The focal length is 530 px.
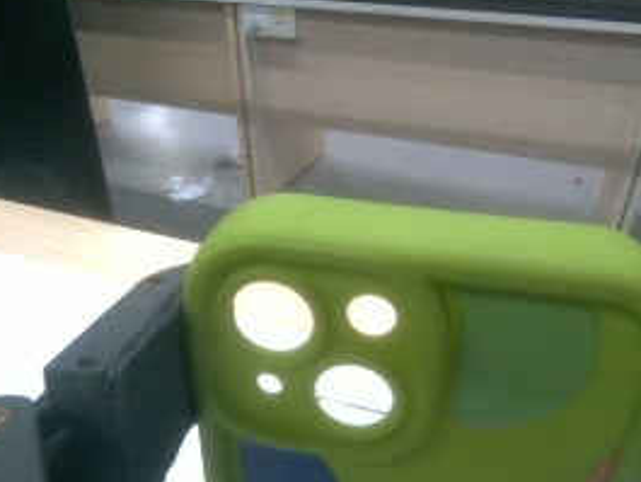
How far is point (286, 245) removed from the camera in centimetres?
7.8

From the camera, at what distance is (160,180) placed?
213.3cm

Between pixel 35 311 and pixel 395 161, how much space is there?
2.014m

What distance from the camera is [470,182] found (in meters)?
2.105

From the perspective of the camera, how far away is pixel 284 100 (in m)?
1.728

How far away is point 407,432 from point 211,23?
5.793 feet

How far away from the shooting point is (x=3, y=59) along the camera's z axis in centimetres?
136.8

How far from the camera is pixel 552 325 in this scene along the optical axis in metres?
0.075

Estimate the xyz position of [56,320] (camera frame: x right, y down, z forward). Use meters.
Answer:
(-0.180, 0.055, 0.372)

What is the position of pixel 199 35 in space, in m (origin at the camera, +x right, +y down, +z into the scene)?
(-0.379, -0.649, 1.710)

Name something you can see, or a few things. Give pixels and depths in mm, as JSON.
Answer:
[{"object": "lime-green phone case", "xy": [431, 376], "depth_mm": 79}]

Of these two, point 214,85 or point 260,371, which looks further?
point 214,85

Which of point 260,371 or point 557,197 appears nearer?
point 260,371

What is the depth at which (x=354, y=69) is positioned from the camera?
157.5cm

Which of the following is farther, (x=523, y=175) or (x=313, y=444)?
(x=523, y=175)

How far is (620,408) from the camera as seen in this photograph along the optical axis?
76 millimetres

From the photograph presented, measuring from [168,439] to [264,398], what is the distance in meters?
0.016

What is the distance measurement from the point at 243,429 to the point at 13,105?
5.228ft
